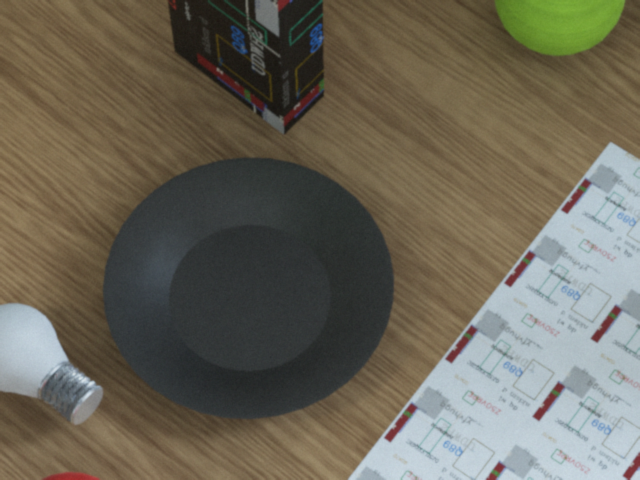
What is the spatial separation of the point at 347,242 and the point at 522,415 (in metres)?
0.14

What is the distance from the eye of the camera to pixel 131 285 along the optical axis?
1157 mm

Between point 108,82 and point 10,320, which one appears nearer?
point 10,320

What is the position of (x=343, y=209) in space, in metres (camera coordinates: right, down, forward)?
(0.014, -0.018, 1.175)

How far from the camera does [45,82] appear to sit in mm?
1237

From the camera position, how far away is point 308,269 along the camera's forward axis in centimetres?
117.2

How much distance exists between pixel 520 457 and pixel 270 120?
254mm

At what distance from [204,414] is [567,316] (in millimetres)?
213

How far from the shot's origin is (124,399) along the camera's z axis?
114.1cm

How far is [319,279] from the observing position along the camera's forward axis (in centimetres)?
116.9

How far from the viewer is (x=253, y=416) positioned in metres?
1.11

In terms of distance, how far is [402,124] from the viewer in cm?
122.1

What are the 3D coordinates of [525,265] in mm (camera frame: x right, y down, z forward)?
(118, 15, 1176)

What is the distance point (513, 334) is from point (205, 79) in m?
0.25

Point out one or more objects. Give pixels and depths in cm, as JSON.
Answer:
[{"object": "bulb", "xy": [42, 365], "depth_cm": 110.8}]

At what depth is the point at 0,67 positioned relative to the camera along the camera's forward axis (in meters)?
1.24

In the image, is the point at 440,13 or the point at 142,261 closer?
the point at 142,261
